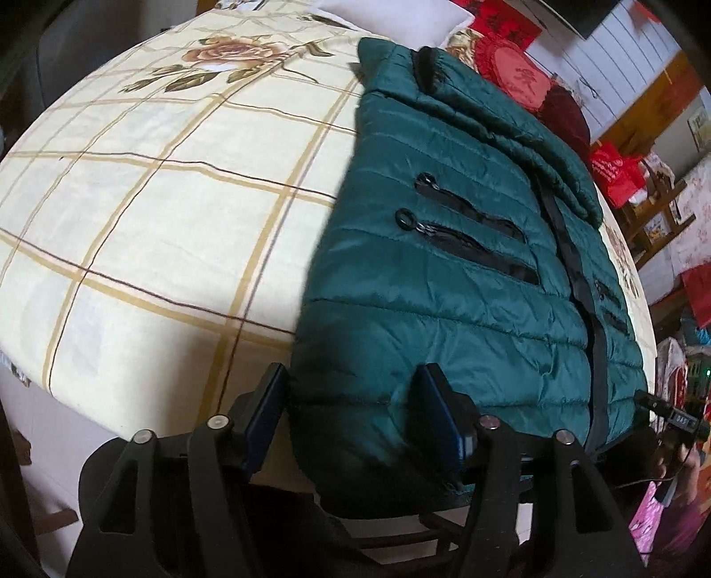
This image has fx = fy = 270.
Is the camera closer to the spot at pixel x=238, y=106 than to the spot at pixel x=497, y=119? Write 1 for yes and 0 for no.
1

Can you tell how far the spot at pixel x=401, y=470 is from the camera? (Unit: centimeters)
9.1

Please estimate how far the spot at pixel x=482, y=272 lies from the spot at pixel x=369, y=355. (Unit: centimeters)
9.2

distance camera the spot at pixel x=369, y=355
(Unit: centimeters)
10.8

